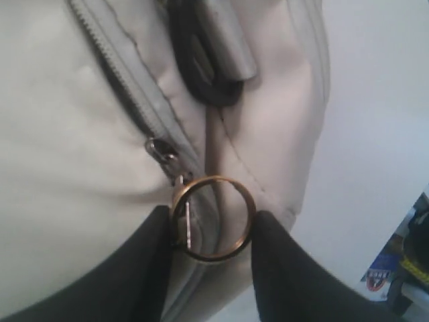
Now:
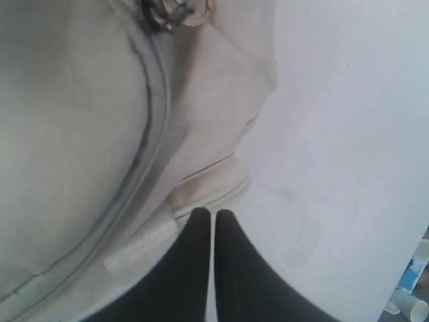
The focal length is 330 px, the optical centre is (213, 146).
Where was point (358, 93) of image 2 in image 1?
[326, 151]
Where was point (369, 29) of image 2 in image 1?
[348, 94]
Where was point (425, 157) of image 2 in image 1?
[369, 220]
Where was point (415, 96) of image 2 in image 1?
[372, 162]
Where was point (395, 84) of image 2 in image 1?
[358, 148]
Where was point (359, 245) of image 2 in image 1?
hidden
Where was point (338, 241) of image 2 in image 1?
hidden
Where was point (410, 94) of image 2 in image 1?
[369, 159]
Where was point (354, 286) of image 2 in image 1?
out of view
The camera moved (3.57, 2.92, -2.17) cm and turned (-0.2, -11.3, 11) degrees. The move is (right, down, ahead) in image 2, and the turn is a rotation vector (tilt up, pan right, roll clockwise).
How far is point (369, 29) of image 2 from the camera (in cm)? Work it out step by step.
In image 1: (348, 94)
Lens distortion: small
Corrected for the turn = (348, 94) rotated by (0.2, 11.3, -11) degrees = (417, 53)
Shift in x = 417 − 369 = 48 px
Pixels from centre = 417 − 213 = 204 px
Depth = (focal length × move right − pixels from centre × move ahead) / shift = (330 × 3.57 − 204 × (-2.17)) / 48 = (1178.1 − (-442.68)) / 48 = 1620.78 / 48 = 33.8 cm
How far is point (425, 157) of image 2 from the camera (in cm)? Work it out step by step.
In image 1: (369, 220)
Lens distortion: small
Corrected for the turn = (369, 220) rotated by (0.2, 11.3, -11) degrees = (471, 186)
Shift in x = 471 − 425 = 46 px
Pixels from centre = 471 − 213 = 258 px
Depth = (focal length × move right − pixels from centre × move ahead) / shift = (330 × 3.57 − 258 × (-2.17)) / 46 = (1178.1 − (-559.86)) / 46 = 1737.96 / 46 = 37.8 cm
